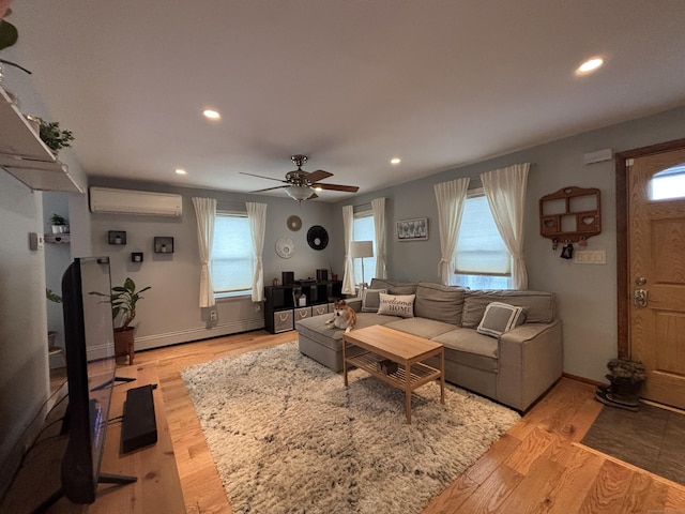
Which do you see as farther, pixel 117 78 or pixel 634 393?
pixel 634 393

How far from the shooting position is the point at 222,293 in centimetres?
464

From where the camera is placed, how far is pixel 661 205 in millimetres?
2271

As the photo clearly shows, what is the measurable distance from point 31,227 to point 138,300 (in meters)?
2.99

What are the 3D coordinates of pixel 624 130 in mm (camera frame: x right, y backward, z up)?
(2490, -2441, 1120)

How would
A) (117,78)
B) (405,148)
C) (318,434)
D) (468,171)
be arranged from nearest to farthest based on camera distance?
(117,78) < (318,434) < (405,148) < (468,171)

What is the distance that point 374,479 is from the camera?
163 centimetres

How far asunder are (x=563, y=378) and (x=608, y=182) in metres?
1.94

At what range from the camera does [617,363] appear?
7.84 ft

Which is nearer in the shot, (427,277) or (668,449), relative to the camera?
(668,449)

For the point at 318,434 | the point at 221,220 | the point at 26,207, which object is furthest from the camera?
the point at 221,220

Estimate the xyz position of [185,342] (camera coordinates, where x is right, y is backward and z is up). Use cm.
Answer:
(-243, -429, -132)

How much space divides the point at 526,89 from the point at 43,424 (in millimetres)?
3340

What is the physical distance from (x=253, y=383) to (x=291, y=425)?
861mm

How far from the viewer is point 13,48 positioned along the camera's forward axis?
1.39m

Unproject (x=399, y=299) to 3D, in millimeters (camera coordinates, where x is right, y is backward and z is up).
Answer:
(774, -3738, -572)

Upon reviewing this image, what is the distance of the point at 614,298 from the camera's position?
99.3 inches

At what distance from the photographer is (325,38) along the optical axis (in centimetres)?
140

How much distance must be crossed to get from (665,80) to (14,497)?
3.84m

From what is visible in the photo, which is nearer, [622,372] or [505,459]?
[505,459]

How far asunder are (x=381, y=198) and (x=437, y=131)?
2.12 m

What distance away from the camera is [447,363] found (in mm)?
2689

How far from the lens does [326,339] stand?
10.2 feet
